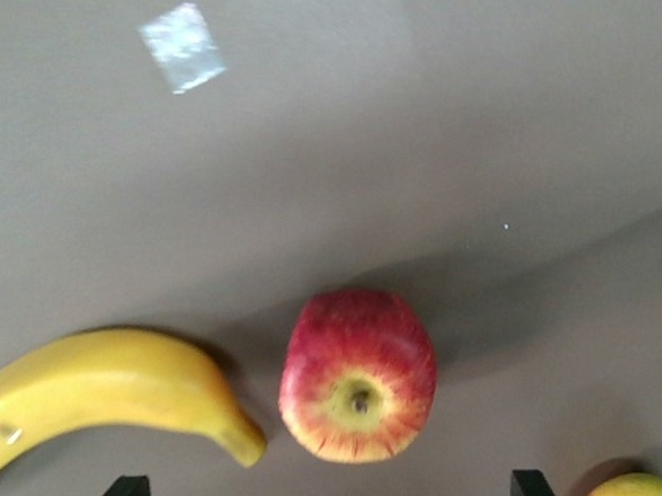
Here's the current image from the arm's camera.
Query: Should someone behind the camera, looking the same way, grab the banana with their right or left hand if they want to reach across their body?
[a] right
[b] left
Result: a
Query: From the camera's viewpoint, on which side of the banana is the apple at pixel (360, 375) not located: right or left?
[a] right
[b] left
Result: b
